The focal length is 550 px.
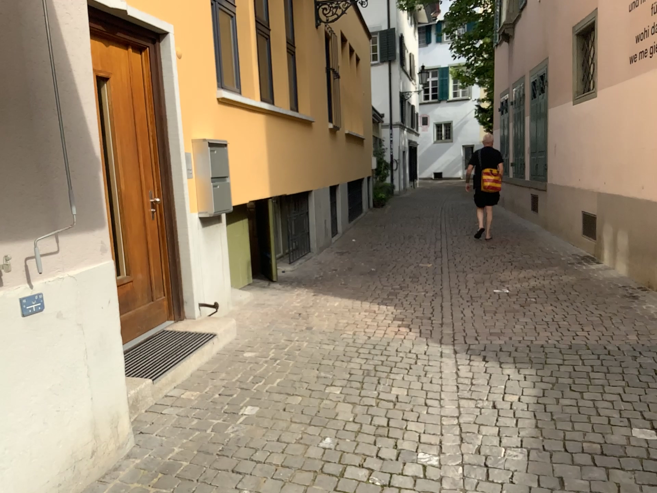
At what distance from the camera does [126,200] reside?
4.01 metres

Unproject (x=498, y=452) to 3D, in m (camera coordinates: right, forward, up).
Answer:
(0.89, 2.80, -1.04)

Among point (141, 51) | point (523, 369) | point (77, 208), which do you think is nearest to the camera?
point (77, 208)

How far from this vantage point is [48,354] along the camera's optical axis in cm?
231

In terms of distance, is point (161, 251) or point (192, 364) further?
point (161, 251)

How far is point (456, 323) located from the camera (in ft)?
16.2

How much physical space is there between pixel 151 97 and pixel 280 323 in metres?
2.17

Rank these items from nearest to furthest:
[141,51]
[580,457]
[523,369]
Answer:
[580,457]
[523,369]
[141,51]

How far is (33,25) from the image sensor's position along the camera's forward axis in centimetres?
224

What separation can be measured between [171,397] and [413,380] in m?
1.59

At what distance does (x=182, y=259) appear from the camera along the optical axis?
4.58 metres

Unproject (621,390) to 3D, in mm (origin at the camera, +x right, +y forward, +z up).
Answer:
(1840, 3387, -886)

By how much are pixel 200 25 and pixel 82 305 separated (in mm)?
3285

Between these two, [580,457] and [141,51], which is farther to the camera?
[141,51]

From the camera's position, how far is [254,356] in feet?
13.5

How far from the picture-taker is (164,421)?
3100 millimetres

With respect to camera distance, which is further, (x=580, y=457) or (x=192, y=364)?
(x=192, y=364)

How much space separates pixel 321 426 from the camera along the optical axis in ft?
10.2

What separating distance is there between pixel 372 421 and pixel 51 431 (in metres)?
1.68

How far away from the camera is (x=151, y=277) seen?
4301 millimetres

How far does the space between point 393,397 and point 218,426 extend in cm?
111

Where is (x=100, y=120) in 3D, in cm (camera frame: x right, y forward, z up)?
(-151, 373, 86)

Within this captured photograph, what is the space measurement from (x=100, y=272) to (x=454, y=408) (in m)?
2.16
